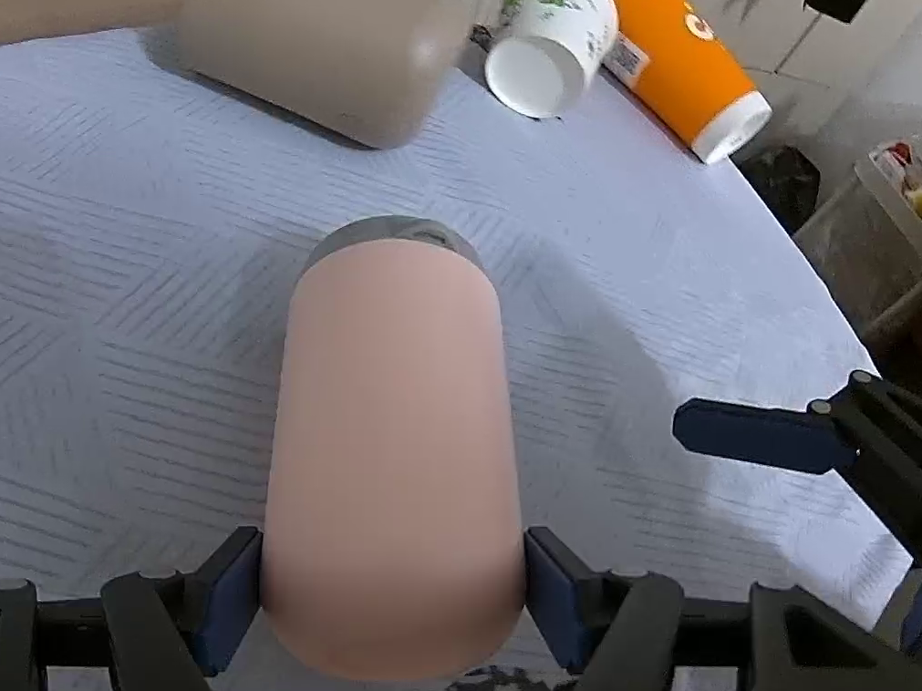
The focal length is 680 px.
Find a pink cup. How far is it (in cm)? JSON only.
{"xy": [392, 448], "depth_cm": 13.8}
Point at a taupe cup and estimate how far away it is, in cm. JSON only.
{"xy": [315, 42], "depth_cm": 23.4}
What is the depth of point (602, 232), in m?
0.311
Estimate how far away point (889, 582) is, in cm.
26.8
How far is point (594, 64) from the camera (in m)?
0.318
